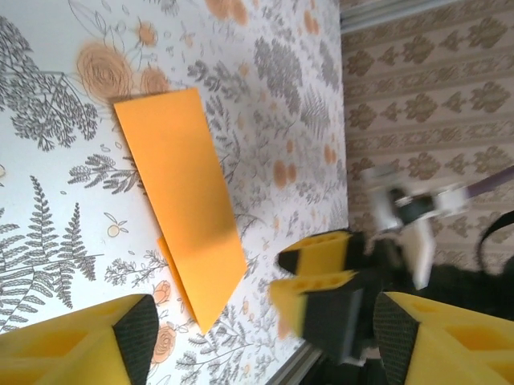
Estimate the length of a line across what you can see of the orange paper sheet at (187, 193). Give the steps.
Physical size ~ 19.8 cm
Endpoints: (155, 96), (225, 305)
Size in the image = sqrt((225 - 155)**2 + (305 - 96)**2) = 220 px
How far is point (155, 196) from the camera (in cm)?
23.6
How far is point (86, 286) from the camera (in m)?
0.191
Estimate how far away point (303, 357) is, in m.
0.471
